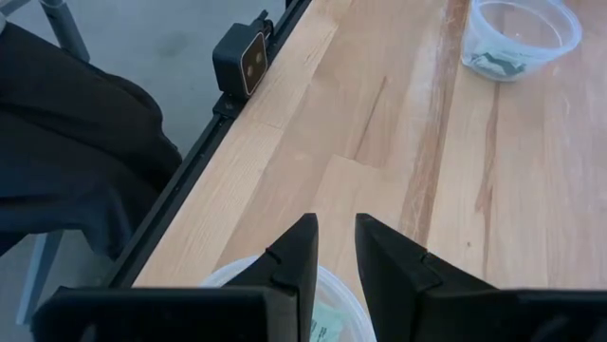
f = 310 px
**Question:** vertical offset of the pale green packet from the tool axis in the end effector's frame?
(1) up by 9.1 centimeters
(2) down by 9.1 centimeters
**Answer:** 2

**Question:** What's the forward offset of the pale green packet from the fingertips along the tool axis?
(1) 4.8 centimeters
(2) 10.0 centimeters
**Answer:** 1

